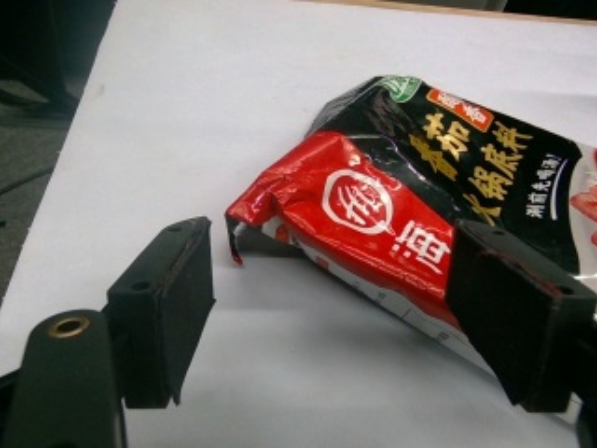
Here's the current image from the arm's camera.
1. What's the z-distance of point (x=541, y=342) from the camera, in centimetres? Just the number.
7.0
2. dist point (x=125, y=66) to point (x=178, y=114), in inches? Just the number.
2.4
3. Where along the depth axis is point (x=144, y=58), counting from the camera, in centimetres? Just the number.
24.7
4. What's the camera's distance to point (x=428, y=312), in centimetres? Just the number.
12.5
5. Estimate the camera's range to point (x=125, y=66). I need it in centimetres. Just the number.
23.8
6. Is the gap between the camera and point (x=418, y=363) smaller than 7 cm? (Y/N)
N
